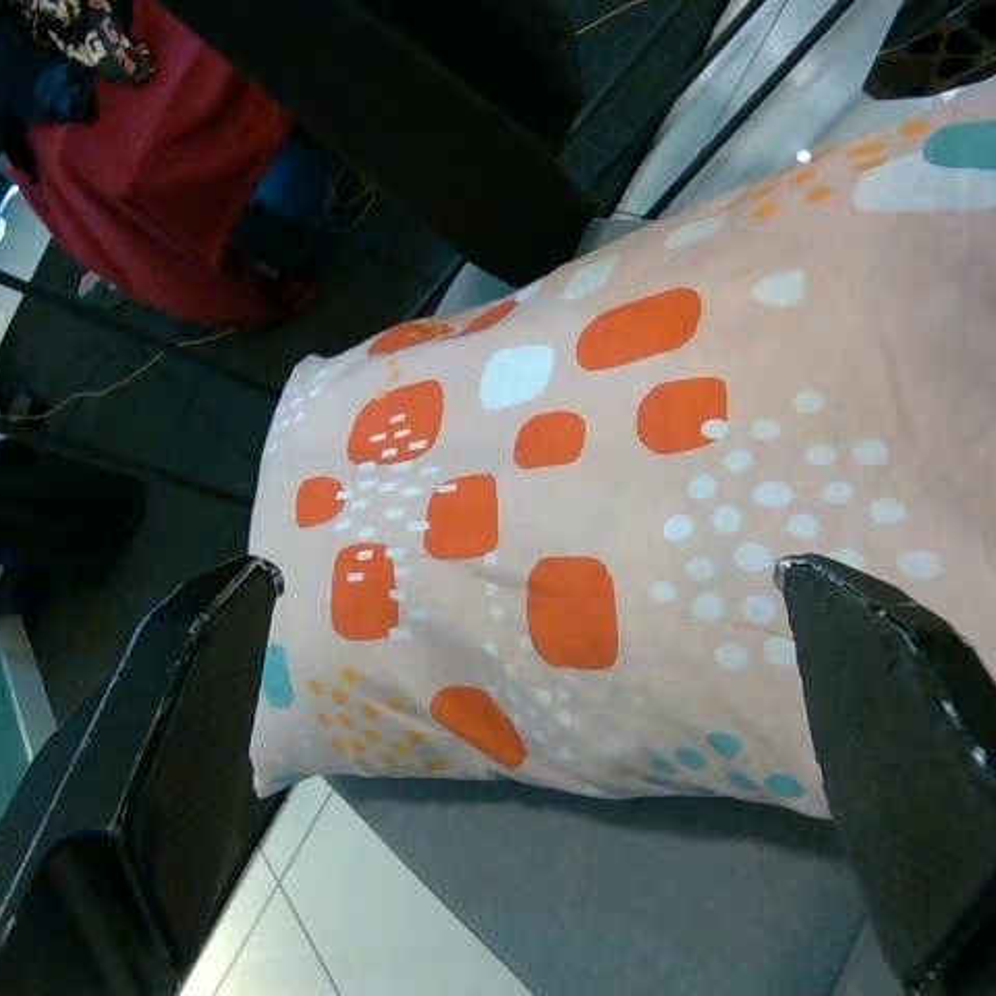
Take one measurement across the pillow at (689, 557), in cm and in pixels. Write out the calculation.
Physical span ≈ 35.5 cm
Edge pixels: (689, 216), (689, 791)
Apparent span = 791 - 216 = 575 px
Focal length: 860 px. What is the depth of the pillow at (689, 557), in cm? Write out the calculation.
Depth = focal length × physical span / apparent span = 860 × 35.5 / 575 = 53.1 cm
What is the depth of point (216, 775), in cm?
8.7
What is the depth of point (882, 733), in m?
0.087
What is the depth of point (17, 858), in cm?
6.6
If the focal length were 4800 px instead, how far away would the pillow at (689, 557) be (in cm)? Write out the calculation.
Depth = focal length × physical span / apparent span = 4800 × 35.5 / 575 = 296.3 cm
